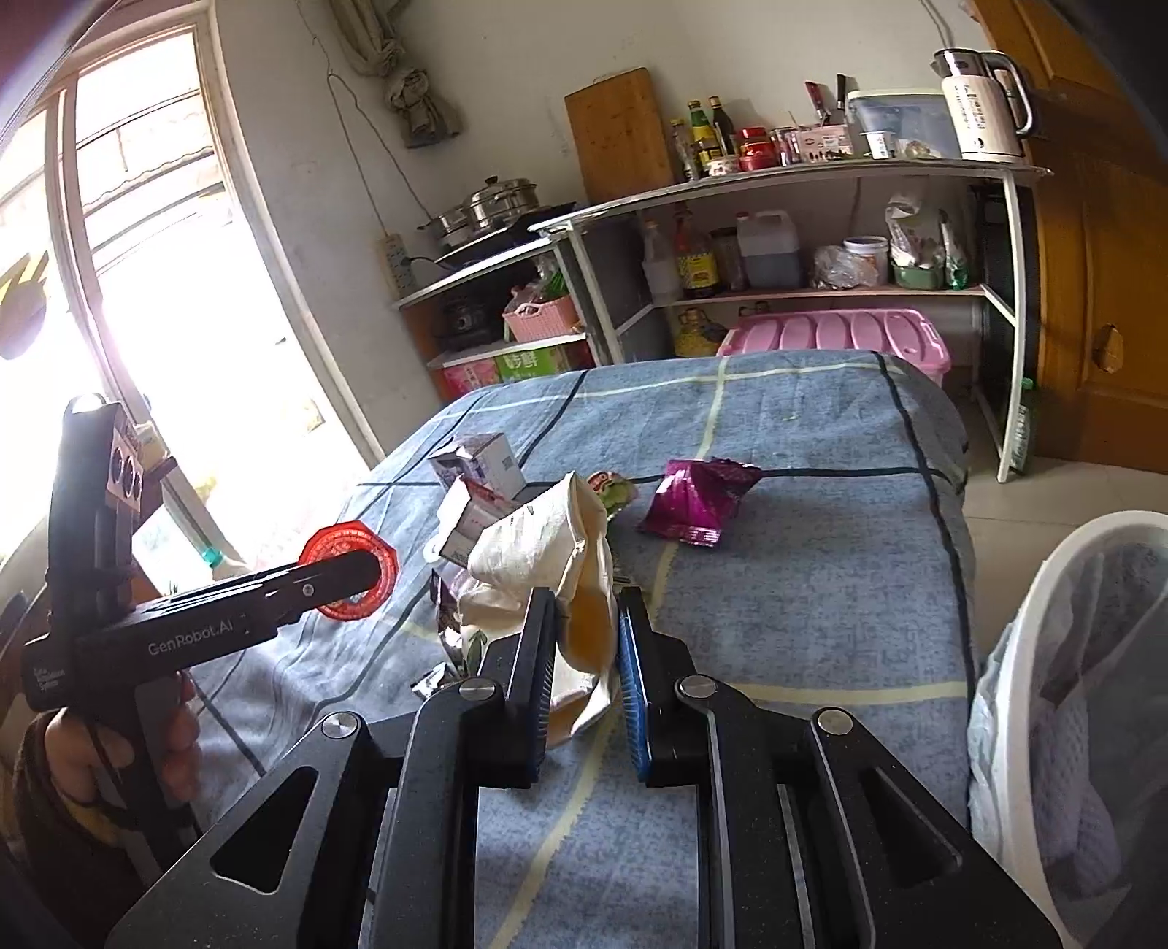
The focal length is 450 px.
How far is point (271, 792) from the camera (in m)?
0.05
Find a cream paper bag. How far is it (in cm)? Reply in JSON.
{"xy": [553, 542], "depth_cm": 13.5}
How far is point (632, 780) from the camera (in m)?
0.15
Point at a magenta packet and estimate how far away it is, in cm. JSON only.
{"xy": [695, 496], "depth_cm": 24.2}
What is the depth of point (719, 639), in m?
0.20
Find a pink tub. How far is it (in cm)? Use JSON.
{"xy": [902, 334], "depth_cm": 76.9}
